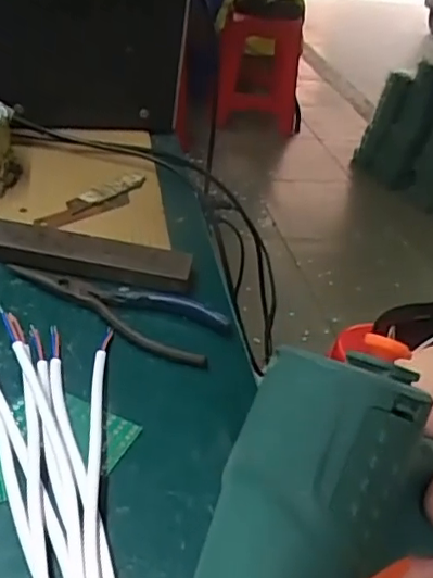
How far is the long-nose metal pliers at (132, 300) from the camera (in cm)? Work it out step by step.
Opposite edges: (23, 266), (215, 330)
Real size across the view ≈ 13.3 cm
Apparent size = sqrt((215 - 23)^2 + (330 - 266)^2) = 202 px
Focal length ≈ 640 px
Distance from the camera = focal length * real size / apparent size = 640 * 13.3 / 202 = 42.1 cm
